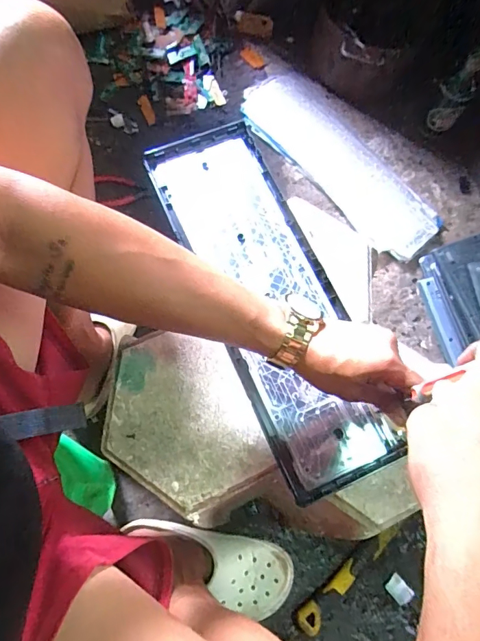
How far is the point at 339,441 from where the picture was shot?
0.443 metres

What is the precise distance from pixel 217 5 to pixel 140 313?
83.0 centimetres

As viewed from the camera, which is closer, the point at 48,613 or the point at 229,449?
the point at 48,613

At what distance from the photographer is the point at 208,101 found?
2.849ft

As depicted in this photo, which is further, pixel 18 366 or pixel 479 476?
pixel 18 366

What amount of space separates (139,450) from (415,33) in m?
0.838

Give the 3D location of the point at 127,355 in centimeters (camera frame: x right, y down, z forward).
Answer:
(-12.8, 3.9, 47.4)

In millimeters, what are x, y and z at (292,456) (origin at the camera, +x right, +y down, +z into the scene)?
(55, 144, 441)

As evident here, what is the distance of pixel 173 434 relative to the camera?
1.467 feet

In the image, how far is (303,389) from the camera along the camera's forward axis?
1.522 ft

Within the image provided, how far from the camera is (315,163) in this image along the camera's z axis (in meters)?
0.847

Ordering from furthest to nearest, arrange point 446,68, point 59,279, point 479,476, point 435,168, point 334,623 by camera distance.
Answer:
point 435,168, point 446,68, point 334,623, point 59,279, point 479,476

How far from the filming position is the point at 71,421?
38.4 centimetres

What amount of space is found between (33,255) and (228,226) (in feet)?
0.921

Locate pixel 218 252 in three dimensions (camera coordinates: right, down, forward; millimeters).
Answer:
(-26, -83, 510)

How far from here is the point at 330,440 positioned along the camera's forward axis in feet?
1.457

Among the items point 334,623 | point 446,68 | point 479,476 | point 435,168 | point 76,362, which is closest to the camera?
point 479,476

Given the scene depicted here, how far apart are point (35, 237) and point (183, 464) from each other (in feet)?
0.892

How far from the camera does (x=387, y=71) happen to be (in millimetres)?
808

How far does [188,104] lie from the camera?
871mm

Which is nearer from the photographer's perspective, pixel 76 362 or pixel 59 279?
pixel 59 279

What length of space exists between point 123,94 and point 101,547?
0.830m

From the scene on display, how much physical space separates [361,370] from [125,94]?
795 mm
